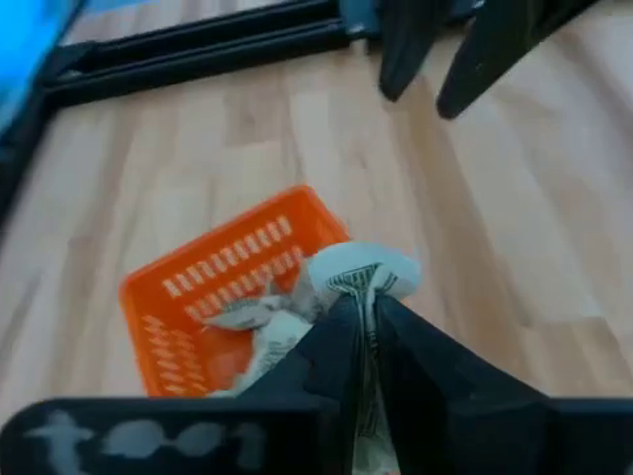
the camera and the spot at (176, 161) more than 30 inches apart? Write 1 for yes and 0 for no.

0

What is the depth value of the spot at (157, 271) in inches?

8.8

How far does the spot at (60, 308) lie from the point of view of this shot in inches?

11.6

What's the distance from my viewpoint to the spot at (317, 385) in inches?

2.5

